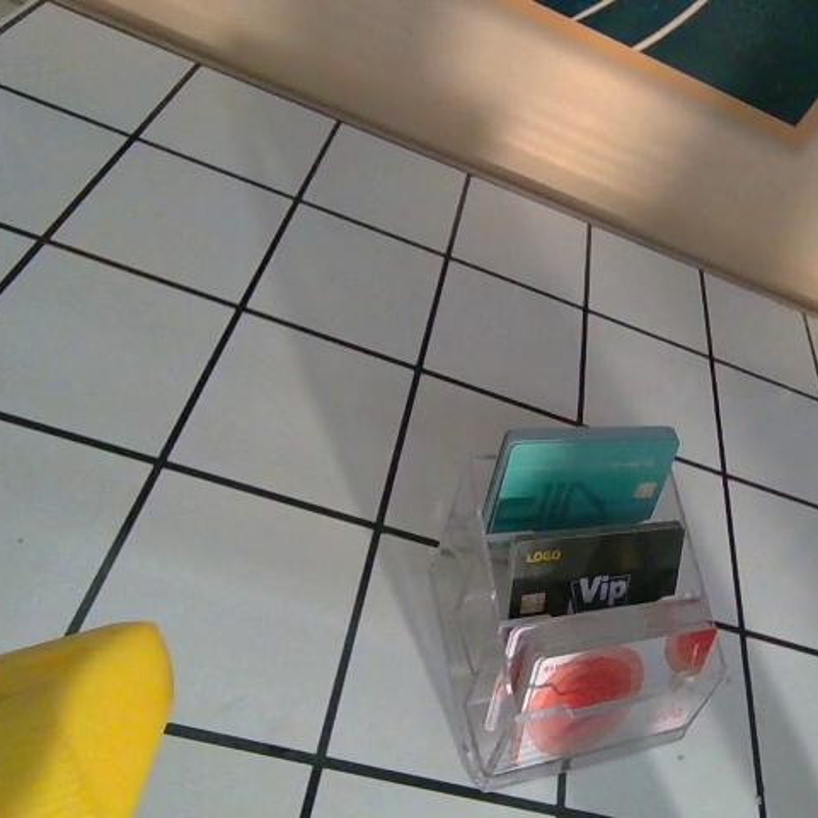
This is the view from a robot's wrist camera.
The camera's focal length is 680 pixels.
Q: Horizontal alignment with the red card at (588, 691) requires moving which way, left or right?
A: right
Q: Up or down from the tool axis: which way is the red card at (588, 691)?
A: down
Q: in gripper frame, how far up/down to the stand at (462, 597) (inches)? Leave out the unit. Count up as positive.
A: -5
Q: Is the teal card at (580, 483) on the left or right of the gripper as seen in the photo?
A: right
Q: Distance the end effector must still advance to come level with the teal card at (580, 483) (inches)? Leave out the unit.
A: 7
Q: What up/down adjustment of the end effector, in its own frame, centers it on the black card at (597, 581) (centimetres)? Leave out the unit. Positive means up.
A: -12
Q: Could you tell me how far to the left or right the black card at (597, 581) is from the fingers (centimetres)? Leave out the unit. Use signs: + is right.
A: 4
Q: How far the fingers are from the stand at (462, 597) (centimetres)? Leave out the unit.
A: 19
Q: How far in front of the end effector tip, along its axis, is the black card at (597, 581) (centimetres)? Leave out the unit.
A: 15
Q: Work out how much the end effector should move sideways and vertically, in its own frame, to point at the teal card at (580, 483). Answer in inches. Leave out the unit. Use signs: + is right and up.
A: [1, -3]
